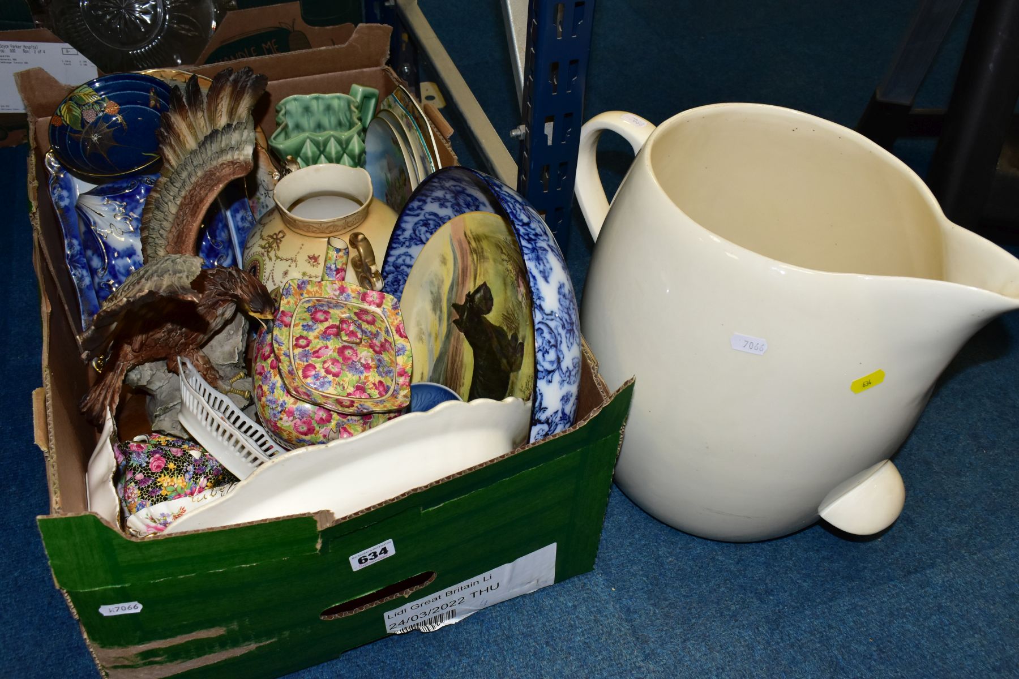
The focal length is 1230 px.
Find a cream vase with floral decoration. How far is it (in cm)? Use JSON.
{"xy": [315, 224], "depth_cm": 99.5}
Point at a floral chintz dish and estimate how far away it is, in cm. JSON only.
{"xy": [164, 481], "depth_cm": 90.9}
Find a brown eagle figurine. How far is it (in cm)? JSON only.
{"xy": [172, 244], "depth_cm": 95.4}
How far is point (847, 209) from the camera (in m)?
1.013
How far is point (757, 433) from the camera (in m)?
0.890
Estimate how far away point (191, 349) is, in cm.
96.4
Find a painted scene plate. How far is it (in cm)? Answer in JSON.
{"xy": [472, 312], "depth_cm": 99.4}
